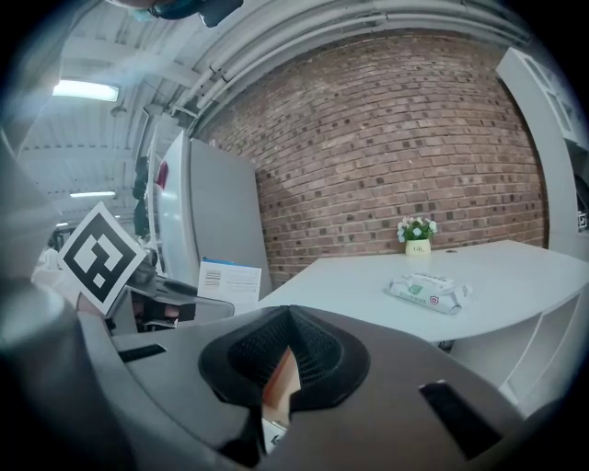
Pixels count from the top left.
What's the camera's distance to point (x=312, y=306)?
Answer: About 34.6 cm.
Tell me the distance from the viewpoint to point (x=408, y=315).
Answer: About 21.5 cm.
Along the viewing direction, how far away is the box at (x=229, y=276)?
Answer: About 16.6 cm.
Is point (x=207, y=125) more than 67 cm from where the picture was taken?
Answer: Yes.
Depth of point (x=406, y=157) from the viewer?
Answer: About 56.5 cm.
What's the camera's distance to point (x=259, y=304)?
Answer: About 38.7 cm.
